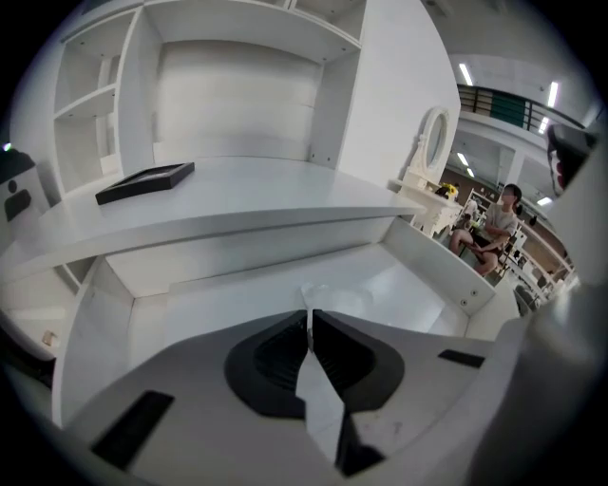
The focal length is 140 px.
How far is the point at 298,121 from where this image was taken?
0.561 meters

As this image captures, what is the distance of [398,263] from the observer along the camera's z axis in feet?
0.934

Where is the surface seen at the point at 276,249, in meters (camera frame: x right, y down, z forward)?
(-0.041, 0.010, 0.194)

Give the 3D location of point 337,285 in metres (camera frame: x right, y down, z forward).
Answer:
(0.044, 0.063, 0.201)

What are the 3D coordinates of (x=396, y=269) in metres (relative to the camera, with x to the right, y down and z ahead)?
(0.183, 0.055, 0.264)

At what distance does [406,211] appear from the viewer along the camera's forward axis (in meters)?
0.227

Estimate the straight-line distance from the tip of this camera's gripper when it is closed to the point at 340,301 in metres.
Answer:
0.082

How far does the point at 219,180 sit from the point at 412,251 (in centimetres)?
39.6

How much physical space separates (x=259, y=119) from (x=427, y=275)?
0.800 meters

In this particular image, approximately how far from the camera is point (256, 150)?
53.6 centimetres

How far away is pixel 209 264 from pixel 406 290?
0.303 m

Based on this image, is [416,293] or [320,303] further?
[416,293]

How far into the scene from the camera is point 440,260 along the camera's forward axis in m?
0.238

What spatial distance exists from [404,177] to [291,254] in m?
1.272

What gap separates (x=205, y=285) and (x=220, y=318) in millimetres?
51

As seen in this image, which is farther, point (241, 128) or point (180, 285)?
point (241, 128)

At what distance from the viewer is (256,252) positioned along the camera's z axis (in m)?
0.181

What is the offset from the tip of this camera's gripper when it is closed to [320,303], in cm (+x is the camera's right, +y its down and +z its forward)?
(0.9, 2.3, 6.0)

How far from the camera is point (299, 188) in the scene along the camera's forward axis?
0.180 metres

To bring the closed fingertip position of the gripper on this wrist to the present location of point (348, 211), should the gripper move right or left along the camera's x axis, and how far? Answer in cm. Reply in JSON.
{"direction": "right", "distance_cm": 3.7}

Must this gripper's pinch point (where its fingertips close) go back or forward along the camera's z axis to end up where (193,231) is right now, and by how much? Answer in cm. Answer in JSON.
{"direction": "back", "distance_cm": 2.6}

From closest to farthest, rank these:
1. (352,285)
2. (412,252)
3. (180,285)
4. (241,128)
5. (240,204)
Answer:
(240,204) < (180,285) < (352,285) < (412,252) < (241,128)

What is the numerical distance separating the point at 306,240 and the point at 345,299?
0.101 m

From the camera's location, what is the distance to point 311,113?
555 mm

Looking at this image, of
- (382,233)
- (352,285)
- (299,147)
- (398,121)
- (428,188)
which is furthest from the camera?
(428,188)

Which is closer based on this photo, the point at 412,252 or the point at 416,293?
the point at 416,293

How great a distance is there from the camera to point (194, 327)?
0.359 ft
